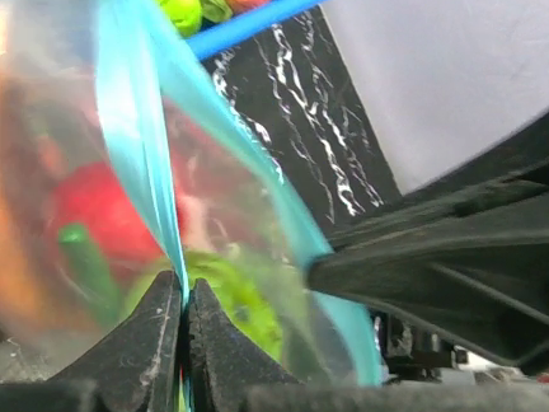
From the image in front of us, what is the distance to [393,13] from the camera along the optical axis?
76.3 centimetres

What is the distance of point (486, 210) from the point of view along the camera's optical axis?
17.6cm

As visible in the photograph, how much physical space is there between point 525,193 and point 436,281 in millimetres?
36

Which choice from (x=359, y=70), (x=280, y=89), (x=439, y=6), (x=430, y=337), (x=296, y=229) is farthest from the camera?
(x=359, y=70)

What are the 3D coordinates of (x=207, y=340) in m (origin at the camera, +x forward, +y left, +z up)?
(0.092, 0.012, -0.023)

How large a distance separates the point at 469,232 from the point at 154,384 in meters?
0.117

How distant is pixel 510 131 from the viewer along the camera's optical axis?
0.750 m

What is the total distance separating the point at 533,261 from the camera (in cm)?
17.8

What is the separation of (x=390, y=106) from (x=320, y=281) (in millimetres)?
677

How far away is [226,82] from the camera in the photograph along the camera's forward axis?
1.988 ft

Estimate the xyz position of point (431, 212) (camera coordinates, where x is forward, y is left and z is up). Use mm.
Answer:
(175, -46, -2)

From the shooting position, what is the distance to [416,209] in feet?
0.576

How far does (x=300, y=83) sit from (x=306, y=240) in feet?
1.827

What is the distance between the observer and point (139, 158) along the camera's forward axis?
13.2 centimetres

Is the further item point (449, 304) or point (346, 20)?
point (346, 20)

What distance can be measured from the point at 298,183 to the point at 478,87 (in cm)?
27.6

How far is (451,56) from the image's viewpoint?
74.8cm

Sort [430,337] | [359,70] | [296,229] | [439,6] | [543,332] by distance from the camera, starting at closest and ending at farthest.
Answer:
1. [296,229]
2. [543,332]
3. [430,337]
4. [439,6]
5. [359,70]

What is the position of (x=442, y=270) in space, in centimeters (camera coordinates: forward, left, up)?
(17.4, -5.0, -1.9)

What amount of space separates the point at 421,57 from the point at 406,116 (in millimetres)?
85

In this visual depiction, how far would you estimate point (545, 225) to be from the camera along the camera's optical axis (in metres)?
0.160

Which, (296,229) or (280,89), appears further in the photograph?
(280,89)
